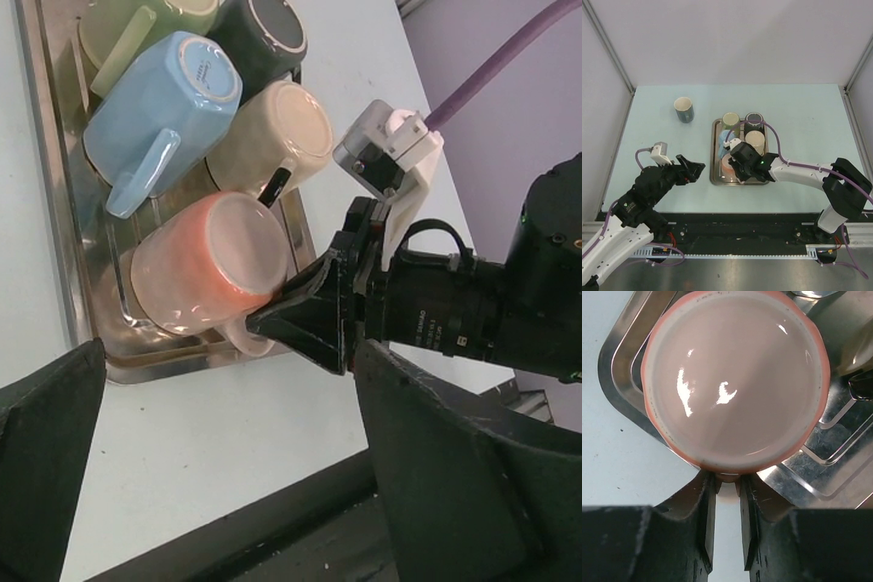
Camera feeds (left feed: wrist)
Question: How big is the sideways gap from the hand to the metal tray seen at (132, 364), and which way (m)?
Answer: Left 0.07m.

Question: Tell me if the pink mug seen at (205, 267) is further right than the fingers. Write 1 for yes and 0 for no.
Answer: 0

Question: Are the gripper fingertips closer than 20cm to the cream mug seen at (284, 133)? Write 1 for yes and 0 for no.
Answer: 0

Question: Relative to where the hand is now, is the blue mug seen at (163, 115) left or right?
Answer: Left.

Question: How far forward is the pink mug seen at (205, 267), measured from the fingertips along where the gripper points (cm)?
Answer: 12cm.

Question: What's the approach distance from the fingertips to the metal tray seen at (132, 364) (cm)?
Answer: 9cm.

